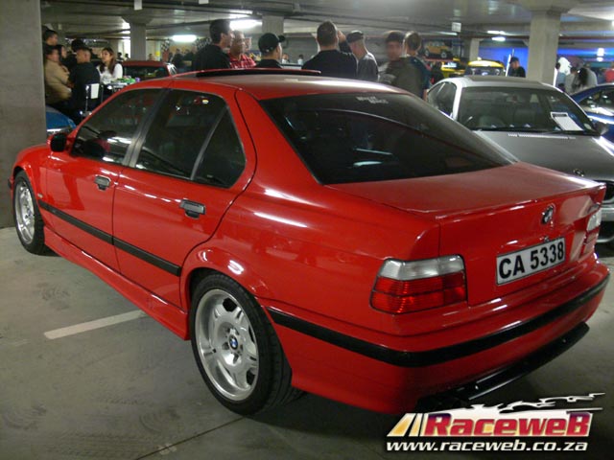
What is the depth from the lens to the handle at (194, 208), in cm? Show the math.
Edges: (179, 205), (205, 212)
True span across the view: about 11.3 cm
Span in pixels = sqrt((205 - 179)^2 + (212 - 205)^2) = 27 px
Focal length: about 620 px
Distance = focal length * true span / span in pixels = 620 * 11.3 / 27 = 259.5 cm
